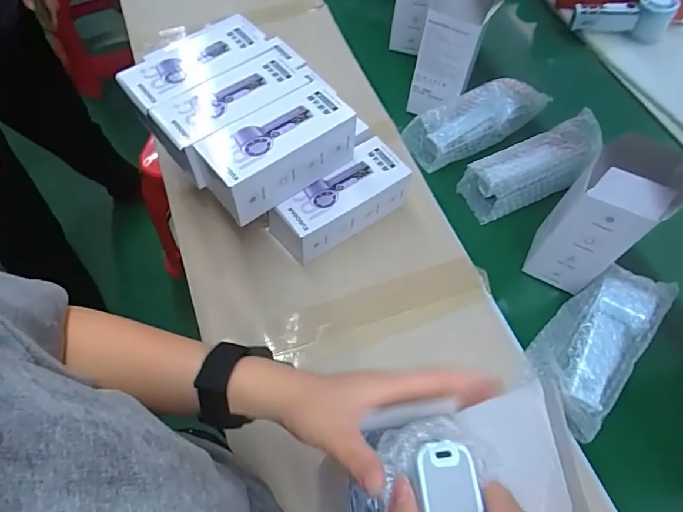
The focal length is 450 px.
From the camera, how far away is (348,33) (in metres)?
1.010

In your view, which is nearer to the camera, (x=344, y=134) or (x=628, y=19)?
(x=344, y=134)

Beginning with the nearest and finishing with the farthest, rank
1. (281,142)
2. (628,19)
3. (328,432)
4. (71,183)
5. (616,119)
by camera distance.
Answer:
(328,432) → (281,142) → (628,19) → (616,119) → (71,183)

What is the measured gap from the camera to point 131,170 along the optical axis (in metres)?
1.411

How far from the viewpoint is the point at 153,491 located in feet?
0.575

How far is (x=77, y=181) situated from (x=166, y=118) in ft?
3.530

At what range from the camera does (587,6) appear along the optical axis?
2.627 feet

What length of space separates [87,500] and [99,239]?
154.2 centimetres

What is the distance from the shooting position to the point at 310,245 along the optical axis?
52.7 centimetres

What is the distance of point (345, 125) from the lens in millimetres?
500

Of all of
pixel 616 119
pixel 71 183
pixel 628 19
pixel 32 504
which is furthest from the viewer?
pixel 71 183

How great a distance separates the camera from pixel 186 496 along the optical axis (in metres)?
0.185

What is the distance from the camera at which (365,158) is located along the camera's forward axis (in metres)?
0.561

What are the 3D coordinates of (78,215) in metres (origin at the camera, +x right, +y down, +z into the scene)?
(-0.839, -0.128, 1.445)

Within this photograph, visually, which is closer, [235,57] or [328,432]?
[328,432]

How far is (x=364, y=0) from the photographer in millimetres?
898

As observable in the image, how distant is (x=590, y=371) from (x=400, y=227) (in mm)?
267

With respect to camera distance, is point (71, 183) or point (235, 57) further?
point (71, 183)

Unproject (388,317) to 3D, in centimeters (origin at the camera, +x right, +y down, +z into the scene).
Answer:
(5.5, 7.3, 53.5)

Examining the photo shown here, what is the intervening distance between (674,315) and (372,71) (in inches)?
33.19

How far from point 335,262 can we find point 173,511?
399 millimetres

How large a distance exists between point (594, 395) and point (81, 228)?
1514mm

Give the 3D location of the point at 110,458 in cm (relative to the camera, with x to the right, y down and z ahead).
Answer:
(-8.8, 7.7, 17.2)
